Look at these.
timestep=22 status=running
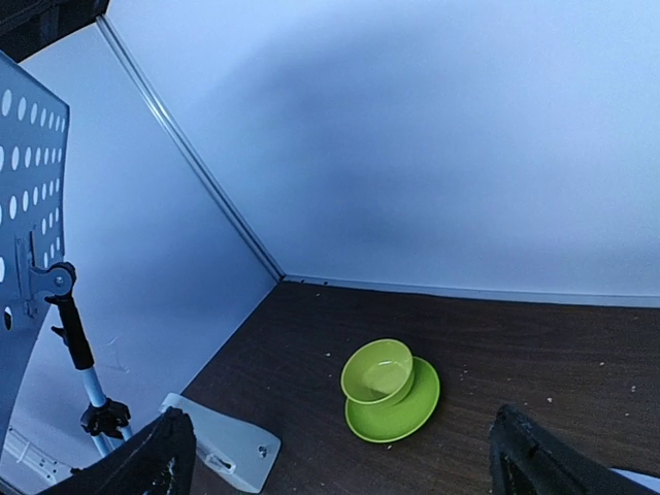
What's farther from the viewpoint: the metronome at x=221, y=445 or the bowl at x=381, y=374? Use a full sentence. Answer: Ranking the metronome at x=221, y=445 and the bowl at x=381, y=374 by depth, the farther comes out as the bowl.
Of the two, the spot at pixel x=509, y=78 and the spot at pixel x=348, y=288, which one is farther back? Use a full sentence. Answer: Of the spot at pixel x=509, y=78 and the spot at pixel x=348, y=288, the one with the larger depth is the spot at pixel x=348, y=288.
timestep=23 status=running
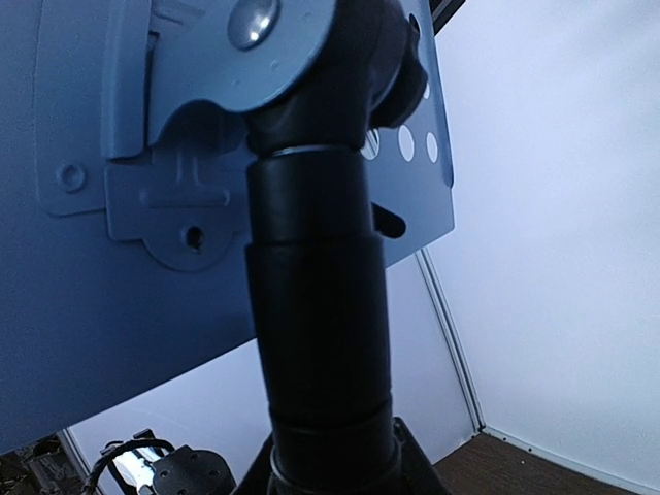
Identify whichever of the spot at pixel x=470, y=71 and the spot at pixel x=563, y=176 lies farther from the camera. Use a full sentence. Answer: Between the spot at pixel x=470, y=71 and the spot at pixel x=563, y=176, the greater distance from the camera belongs to the spot at pixel x=470, y=71.
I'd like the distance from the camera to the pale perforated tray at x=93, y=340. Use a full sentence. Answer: In this image, the depth of the pale perforated tray at x=93, y=340 is roughly 5.8 cm.
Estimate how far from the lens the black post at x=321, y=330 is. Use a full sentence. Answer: In camera coordinates, the black post at x=321, y=330 has a depth of 5.0 cm.
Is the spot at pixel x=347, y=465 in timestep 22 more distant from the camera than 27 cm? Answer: Yes.
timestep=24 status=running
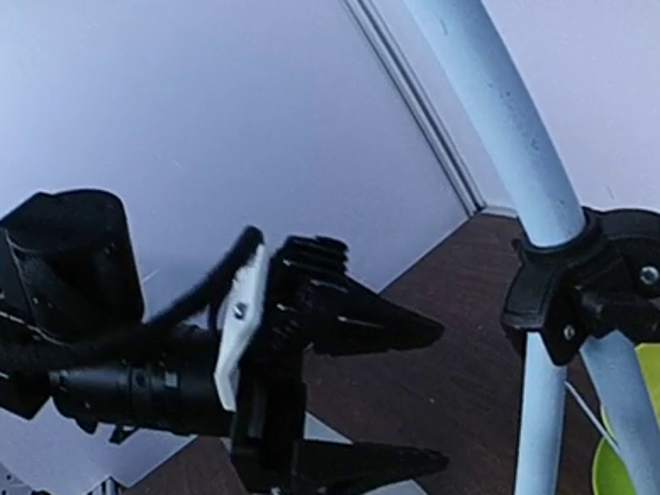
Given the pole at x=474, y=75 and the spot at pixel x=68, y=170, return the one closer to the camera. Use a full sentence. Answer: Of the pole at x=474, y=75 and the spot at pixel x=68, y=170, the camera is closer to the pole at x=474, y=75.
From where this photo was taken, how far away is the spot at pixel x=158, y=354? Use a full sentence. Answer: The estimated depth of the spot at pixel x=158, y=354 from the camera is 27.0 cm.
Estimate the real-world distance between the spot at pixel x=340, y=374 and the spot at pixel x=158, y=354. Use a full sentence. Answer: The vector from the spot at pixel x=340, y=374 to the spot at pixel x=158, y=354 has a length of 46.0 cm.
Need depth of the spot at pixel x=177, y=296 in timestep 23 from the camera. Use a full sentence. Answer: The range from the camera to the spot at pixel x=177, y=296 in timestep 23 is 7.2 cm.
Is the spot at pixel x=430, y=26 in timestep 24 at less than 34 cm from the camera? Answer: Yes.
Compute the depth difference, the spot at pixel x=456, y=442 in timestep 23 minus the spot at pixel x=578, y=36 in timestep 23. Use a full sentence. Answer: The offset in depth of the spot at pixel x=456, y=442 in timestep 23 relative to the spot at pixel x=578, y=36 in timestep 23 is 49.8 cm.
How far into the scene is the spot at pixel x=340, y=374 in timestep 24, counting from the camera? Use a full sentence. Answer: The spot at pixel x=340, y=374 in timestep 24 sits 70.7 cm from the camera.
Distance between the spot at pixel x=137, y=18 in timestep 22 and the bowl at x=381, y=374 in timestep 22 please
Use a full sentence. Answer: The spot at pixel x=137, y=18 in timestep 22 and the bowl at x=381, y=374 in timestep 22 sit about 95.0 cm from each other.
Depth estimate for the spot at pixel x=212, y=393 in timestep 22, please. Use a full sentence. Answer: The distance from the camera to the spot at pixel x=212, y=393 in timestep 22 is 73.2 cm.
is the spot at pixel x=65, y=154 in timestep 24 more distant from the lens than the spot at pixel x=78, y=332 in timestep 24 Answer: Yes.
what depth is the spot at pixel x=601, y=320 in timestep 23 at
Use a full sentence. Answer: Seen from the camera, the spot at pixel x=601, y=320 in timestep 23 lies at a depth of 45.2 cm.
